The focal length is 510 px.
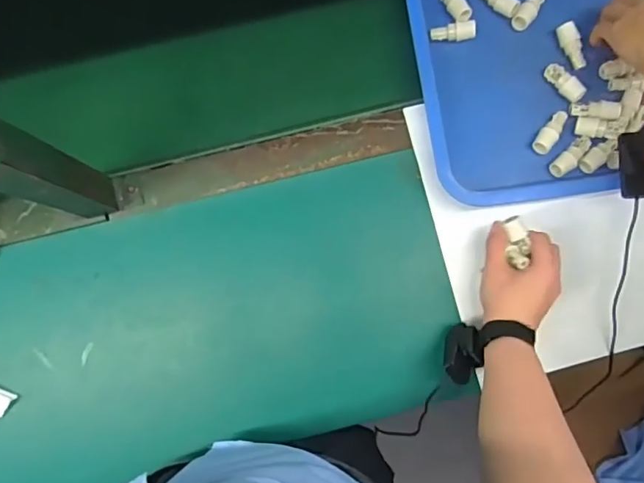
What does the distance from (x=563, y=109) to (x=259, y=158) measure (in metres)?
0.369

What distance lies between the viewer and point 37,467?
1.913 ft

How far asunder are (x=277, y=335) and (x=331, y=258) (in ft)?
0.389

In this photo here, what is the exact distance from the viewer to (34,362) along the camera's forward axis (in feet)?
1.977

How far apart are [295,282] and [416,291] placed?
0.498 feet

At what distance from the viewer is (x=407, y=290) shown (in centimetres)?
62.7

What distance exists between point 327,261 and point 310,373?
144mm

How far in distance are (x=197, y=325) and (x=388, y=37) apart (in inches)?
17.99

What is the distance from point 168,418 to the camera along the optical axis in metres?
0.600

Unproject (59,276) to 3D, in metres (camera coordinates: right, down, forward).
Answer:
(-0.303, 0.041, 0.607)

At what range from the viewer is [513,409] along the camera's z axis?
1.423 feet

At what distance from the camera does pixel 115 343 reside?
0.603 metres

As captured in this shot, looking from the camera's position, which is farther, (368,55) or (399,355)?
(368,55)

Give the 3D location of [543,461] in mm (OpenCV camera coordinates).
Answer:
(176, 175, 389)

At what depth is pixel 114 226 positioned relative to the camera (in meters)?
0.612

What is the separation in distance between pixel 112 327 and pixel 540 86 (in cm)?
58.5

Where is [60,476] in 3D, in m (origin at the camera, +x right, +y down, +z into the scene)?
(-0.298, 0.269, 0.584)

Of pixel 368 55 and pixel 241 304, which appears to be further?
pixel 368 55

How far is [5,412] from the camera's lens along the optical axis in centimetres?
59.7

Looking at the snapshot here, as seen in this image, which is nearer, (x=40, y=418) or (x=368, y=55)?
(x=40, y=418)

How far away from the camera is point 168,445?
1.962 ft
